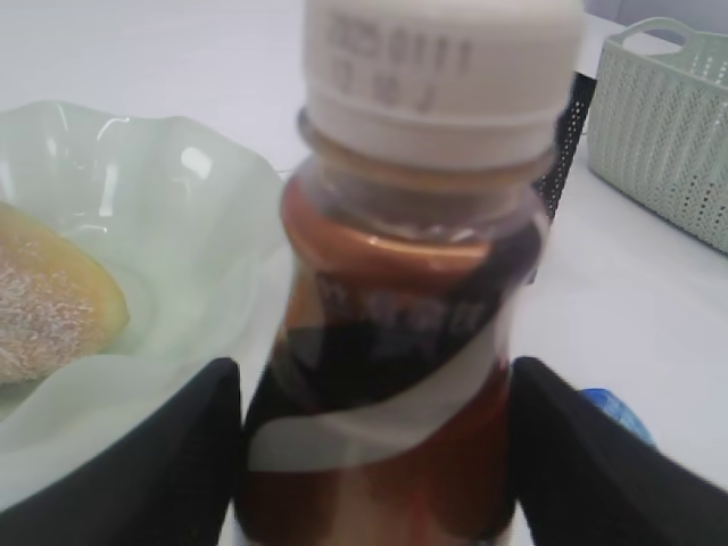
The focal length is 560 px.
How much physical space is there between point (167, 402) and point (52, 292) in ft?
0.366

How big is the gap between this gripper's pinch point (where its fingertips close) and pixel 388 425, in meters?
0.032

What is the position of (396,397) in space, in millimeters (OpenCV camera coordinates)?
(5, 22, 88)

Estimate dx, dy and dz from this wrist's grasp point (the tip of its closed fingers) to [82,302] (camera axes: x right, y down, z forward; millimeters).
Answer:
(-99, -15, 72)

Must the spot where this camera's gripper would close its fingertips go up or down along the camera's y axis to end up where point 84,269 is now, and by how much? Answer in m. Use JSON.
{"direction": "up", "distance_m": 0.027}

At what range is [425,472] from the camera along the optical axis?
0.091 meters

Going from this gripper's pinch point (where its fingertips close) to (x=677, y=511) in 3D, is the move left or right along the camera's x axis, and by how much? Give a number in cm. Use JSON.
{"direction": "right", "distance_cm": 3.5}

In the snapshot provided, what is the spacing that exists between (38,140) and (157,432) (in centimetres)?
24.8

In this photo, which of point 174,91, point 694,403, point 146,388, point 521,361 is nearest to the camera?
point 521,361

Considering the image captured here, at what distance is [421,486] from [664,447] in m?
0.166

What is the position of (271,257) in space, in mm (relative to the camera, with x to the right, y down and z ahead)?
(-40, 1, 242)

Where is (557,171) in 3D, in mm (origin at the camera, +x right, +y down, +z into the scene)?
(86, -37, 249)

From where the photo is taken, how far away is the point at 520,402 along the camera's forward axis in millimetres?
109

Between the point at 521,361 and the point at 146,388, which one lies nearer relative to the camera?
the point at 521,361

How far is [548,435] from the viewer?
0.316ft

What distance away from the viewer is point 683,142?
32.4 cm

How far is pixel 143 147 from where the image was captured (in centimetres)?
28.7

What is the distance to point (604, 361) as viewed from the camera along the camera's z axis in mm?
250

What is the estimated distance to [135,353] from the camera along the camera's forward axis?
22.6 centimetres

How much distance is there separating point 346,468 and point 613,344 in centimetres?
20.6

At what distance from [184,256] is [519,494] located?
0.209 m

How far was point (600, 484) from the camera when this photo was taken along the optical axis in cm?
7.8

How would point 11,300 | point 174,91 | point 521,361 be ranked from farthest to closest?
point 174,91
point 11,300
point 521,361

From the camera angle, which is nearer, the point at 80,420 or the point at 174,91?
the point at 80,420

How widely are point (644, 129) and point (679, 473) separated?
1.040ft

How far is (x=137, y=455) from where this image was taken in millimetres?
82

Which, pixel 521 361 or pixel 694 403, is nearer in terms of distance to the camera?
pixel 521 361
